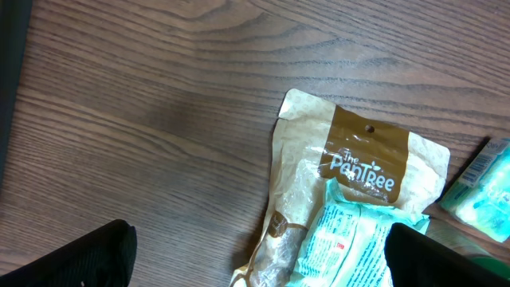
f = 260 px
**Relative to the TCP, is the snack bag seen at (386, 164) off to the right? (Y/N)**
Y.

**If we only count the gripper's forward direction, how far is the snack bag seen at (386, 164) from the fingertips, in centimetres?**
11.0 centimetres.

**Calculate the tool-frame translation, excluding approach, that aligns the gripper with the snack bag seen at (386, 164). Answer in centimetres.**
Right by 10.7 centimetres and down by 3.5 centimetres.

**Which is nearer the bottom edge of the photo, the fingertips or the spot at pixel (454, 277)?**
The spot at pixel (454, 277).

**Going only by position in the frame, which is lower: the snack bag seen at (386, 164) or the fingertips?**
The fingertips.

